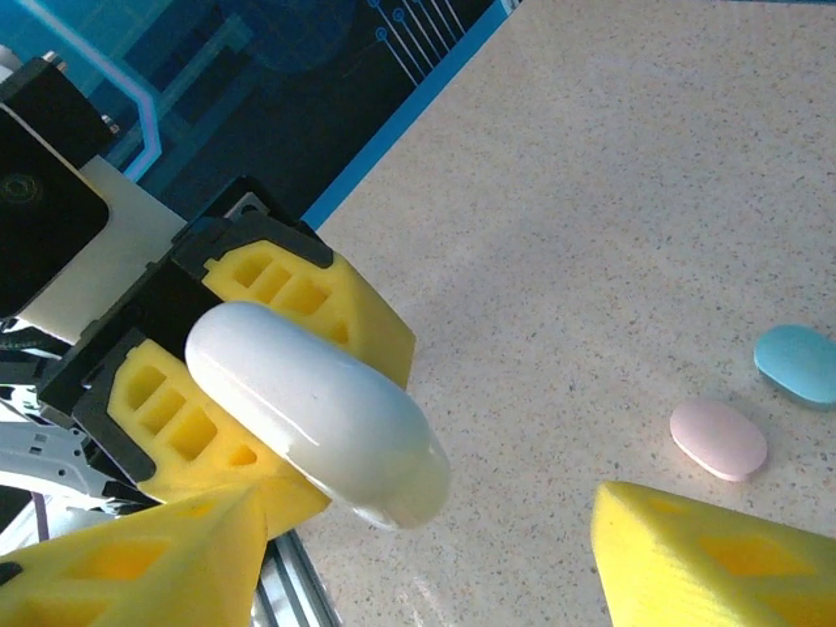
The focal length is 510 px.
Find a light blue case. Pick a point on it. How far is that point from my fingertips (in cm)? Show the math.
Where the fingertips would meet: at (427, 508), depth ≈ 9.3 cm
Light blue case: at (793, 355), depth ≈ 32.6 cm
Ahead = object depth - fingertip depth = 32.6 - 9.3 = 23.3 cm
Right of the fingertips ≈ 23.9 cm
Down from the fingertips ≈ -1.1 cm
Total distance = √(ahead² + right² + down²) = √(23.3² + 23.9² + (-1.1)²) = 33.4 cm
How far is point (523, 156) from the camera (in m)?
0.584
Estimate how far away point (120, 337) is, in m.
0.139
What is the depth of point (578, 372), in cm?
42.6
